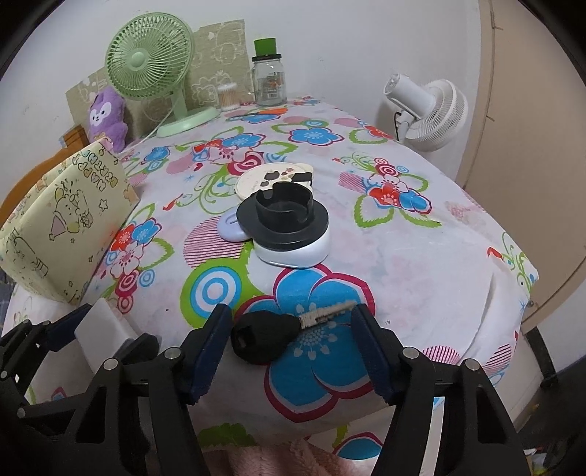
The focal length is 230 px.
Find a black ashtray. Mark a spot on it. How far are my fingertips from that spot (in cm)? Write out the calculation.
Where the fingertips would meet: at (292, 312), depth ≈ 12.9 cm
Black ashtray: at (284, 216), depth ≈ 13.1 cm
Ahead = object depth − fingertip depth = 13.1 − 12.9 = 0.2 cm
Right of the fingertips ≈ -0.5 cm
Down from the fingertips ≈ -5.6 cm
Straight-line distance = √(ahead² + right² + down²) = √(0.2² + (-0.5)² + (-5.6)²) = 5.6 cm
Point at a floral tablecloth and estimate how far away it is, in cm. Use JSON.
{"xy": [421, 256], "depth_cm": 14.5}
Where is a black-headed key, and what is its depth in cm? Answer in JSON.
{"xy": [271, 331], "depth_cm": 11.6}
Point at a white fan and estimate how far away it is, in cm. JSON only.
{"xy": [432, 110], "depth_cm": 48.8}
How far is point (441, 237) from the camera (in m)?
0.154
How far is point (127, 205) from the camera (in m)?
0.209
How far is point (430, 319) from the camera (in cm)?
11.4
